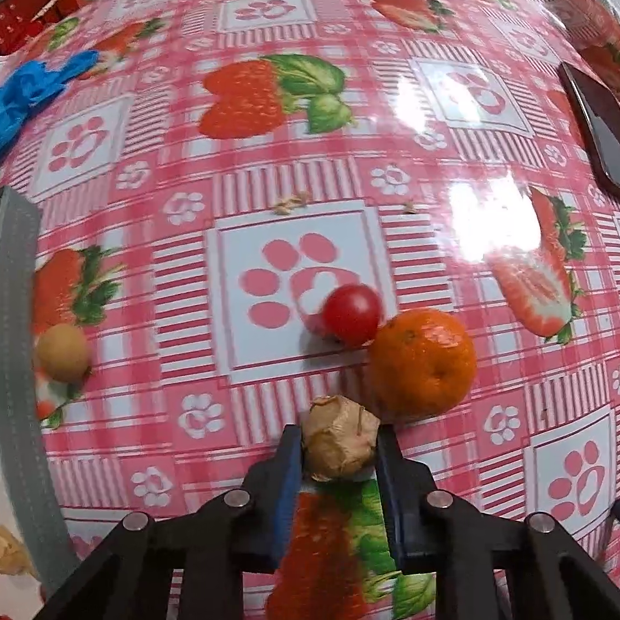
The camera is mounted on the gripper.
Input: the tangerine located at (x=422, y=355) how wide
a: 0.9 cm b: 1.8 cm c: 3.7 cm d: 0.4 cm
Output: c: 3.7 cm
Input: At what distance from the camera does the wrinkled tan fruit located at (x=62, y=347) appear?
a: 34.1 cm b: 10.5 cm c: 18.9 cm
Output: b: 10.5 cm
Input: What's the range from the camera to the tangerine located at (x=422, y=355)?
a: 15.4 cm b: 10.6 cm c: 32.5 cm d: 22.4 cm
Output: b: 10.6 cm
